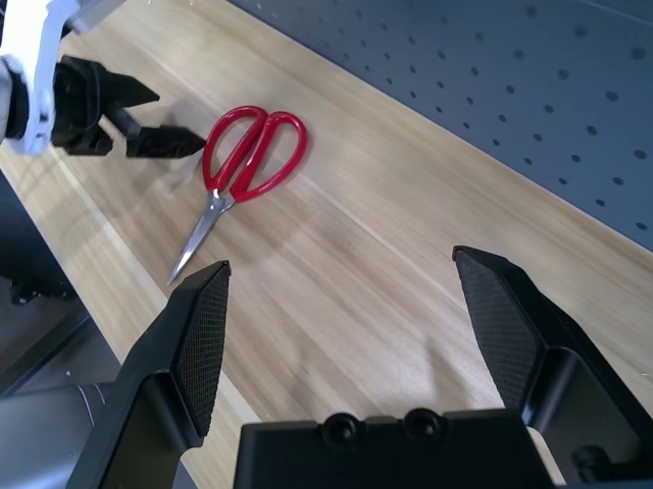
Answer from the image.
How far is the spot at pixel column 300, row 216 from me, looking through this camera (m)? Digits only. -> 0.303
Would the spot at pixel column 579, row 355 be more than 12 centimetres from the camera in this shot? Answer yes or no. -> No
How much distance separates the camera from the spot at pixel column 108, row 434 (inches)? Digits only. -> 2.7
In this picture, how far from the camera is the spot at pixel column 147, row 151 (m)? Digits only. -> 0.292
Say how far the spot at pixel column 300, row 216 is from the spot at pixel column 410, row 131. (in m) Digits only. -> 0.106
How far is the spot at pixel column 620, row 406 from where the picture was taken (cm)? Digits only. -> 6.6
